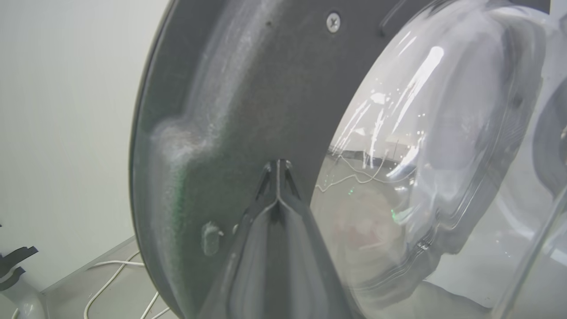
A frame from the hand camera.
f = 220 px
Compute the depth of the surface at [41, 266] in camera coordinates. (Unit: centimetres) Roughly is fine. Number only.
Answer: 57
